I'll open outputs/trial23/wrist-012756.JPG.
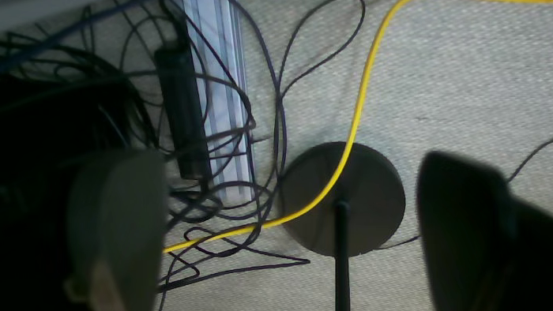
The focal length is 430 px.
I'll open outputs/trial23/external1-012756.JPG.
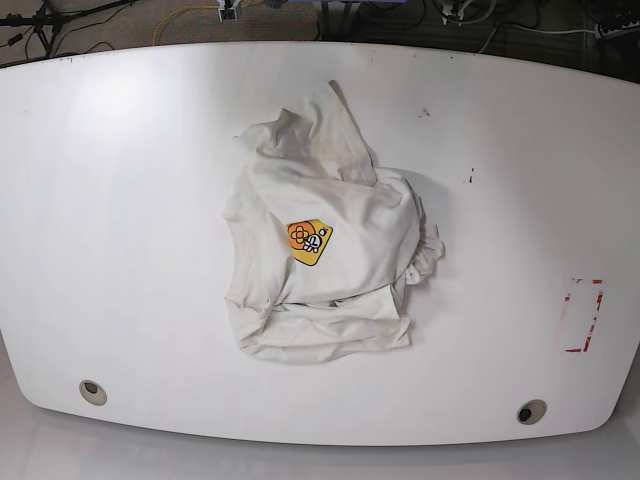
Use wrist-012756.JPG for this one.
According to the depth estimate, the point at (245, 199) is 72 cm from the camera.
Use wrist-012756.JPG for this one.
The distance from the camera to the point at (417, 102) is 62 cm.
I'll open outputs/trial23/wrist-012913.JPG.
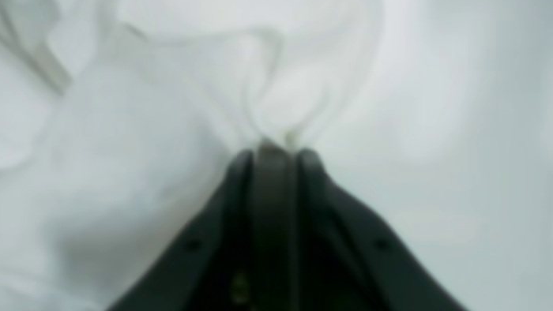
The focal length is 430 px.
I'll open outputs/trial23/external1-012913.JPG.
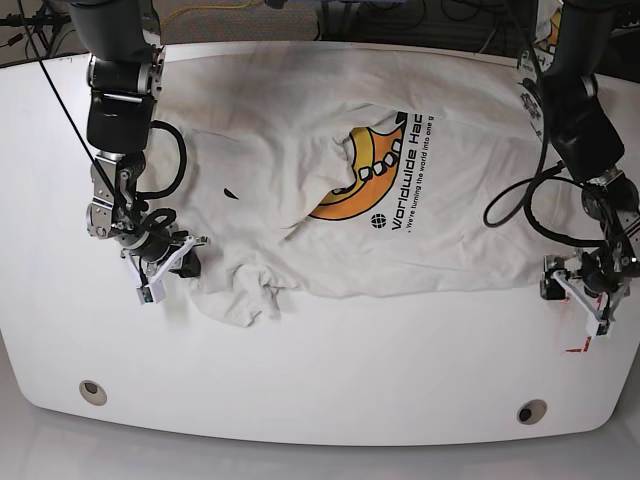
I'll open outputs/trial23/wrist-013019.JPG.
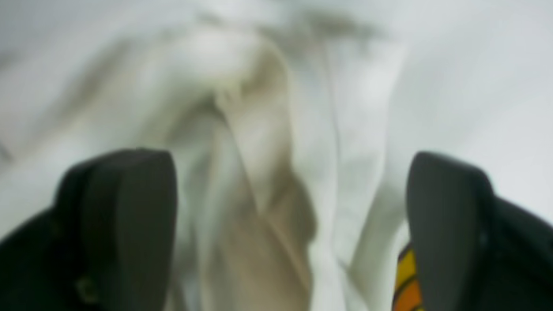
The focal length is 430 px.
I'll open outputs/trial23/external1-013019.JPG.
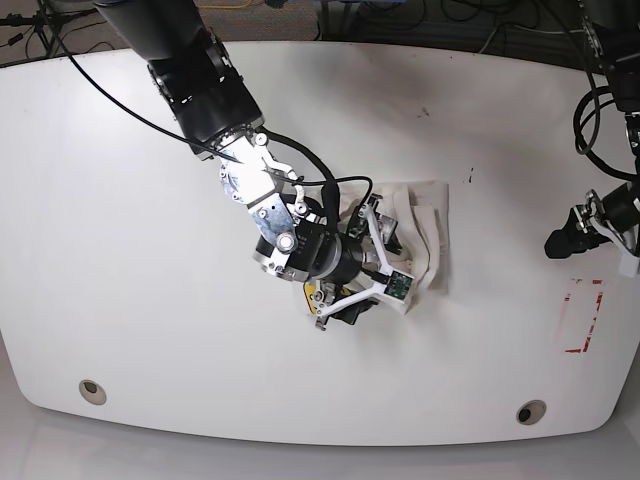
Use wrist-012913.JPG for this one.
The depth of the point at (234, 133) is 13 cm.
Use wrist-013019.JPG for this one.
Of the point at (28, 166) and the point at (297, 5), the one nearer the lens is the point at (28, 166).
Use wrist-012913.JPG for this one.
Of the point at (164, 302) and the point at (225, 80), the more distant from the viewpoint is the point at (225, 80).
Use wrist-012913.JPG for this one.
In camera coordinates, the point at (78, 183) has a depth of 13 cm.
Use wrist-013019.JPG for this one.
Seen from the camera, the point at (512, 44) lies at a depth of 26 cm.
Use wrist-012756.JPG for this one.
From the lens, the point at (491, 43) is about 57 cm away.
